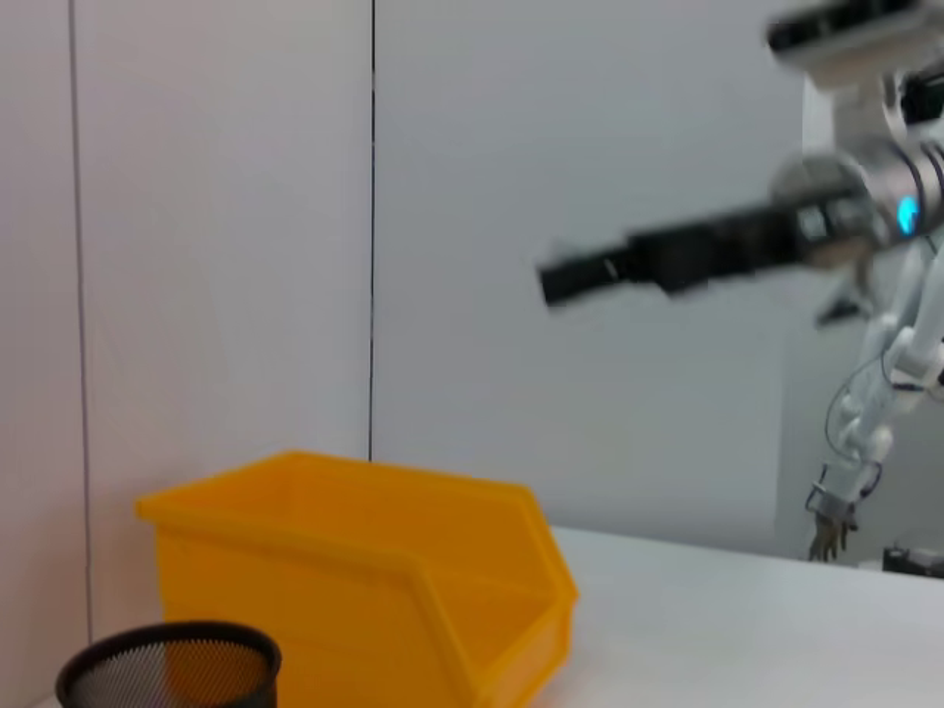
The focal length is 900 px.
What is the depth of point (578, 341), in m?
0.851
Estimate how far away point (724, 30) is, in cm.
78.2
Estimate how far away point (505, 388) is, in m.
0.877
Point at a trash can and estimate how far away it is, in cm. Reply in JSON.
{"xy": [185, 674], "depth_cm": 38.6}
